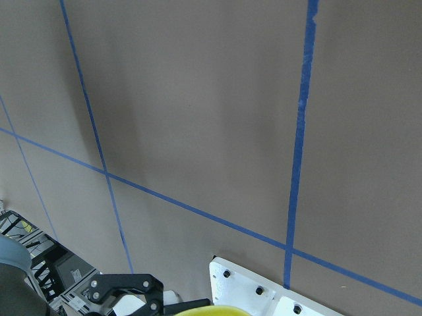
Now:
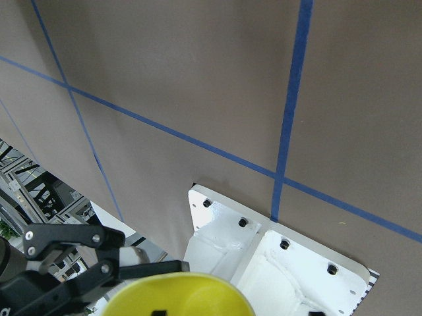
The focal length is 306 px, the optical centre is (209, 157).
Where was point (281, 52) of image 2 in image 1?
[285, 156]
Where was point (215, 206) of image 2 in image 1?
[234, 276]
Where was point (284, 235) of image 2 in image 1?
[296, 300]
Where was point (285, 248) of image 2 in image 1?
[298, 313]
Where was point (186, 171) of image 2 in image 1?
[208, 245]
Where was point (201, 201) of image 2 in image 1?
[221, 272]
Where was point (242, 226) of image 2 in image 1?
[259, 294]
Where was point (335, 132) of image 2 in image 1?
[329, 212]
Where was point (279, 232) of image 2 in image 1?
[291, 298]
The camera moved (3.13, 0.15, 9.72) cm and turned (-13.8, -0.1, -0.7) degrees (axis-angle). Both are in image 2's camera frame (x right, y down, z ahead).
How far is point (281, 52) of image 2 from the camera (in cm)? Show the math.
Match in image 1: (285, 156)
Lens distortion: small
Corrected for the turn = (285, 156) rotated by (13.8, 0.1, 0.7) degrees = (288, 82)
Shift in y = 82 − 52 = 30 px
Pixels from centre = 82 − 157 = -75 px
Depth = (focal length × move down − pixels from centre × move ahead) ÷ shift = (306 × 0.15 − (-75) × 9.72) ÷ 30 = (45.9 − (-729)) ÷ 30 = 774.9 ÷ 30 = 25.8 cm
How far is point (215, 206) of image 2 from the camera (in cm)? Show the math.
Match in image 1: (234, 276)
Lens distortion: small
Corrected for the turn = (234, 276) rotated by (13.8, 0.1, 0.7) degrees = (232, 197)
Shift in x = 232 − 215 = 17 px
Pixels from centre = 232 − 209 = 23 px
Depth = (focal length × move right − pixels from centre × move ahead) ÷ shift = (306 × 3.13 − 23 × 9.72) ÷ 17 = (957.78 − 223.56) ÷ 17 = 734.22 ÷ 17 = 43.2 cm
